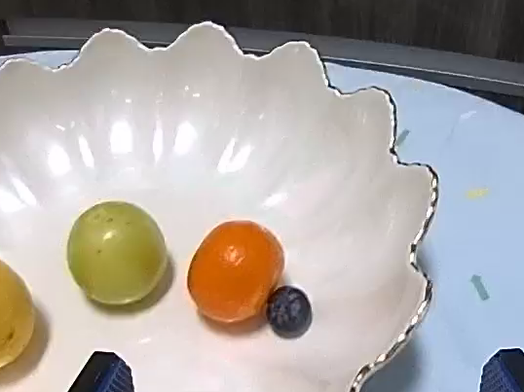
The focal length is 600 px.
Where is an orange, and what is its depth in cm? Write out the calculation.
Pixel: (235, 268)
Opposite edges: (209, 318), (259, 225)
Span in the image = sqrt((259 - 209)**2 + (318 - 225)**2) = 106 px
Actual span ~ 4.6 cm
Depth = focal length * actual span / span in the image = 600 * 4.6 / 106 = 26.0 cm
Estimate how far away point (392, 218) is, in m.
0.263
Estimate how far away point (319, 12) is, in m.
0.540
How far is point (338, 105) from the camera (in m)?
0.309
